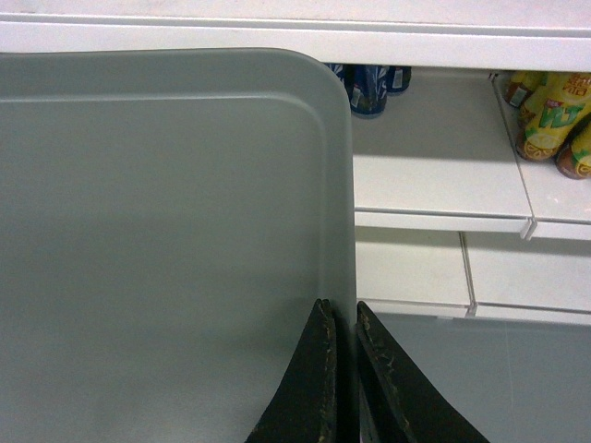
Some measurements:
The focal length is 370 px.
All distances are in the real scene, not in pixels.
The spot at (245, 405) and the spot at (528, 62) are 38.9 centimetres apart.
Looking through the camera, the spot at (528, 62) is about 34.2 centimetres away.
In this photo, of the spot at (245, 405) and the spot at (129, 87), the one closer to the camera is the spot at (245, 405).
